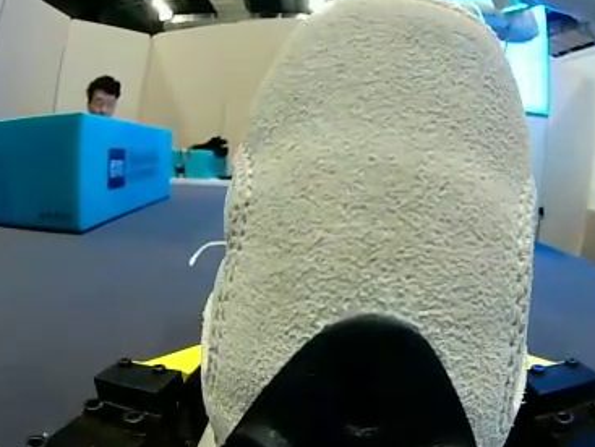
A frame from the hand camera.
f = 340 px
The range from the camera to the spot at (x=579, y=214) is 2216 mm.
The depth of the spot at (x=104, y=258) is 283 mm.
Measured from the camera, the spot at (x=203, y=219) is 496 mm away.
The depth of the spot at (x=88, y=248) is 307 mm.
In this image, the depth of the spot at (x=565, y=394) is roughly 53 mm.
Of the spot at (x=154, y=10) and the spot at (x=391, y=115), the one farther from the camera is the spot at (x=154, y=10).
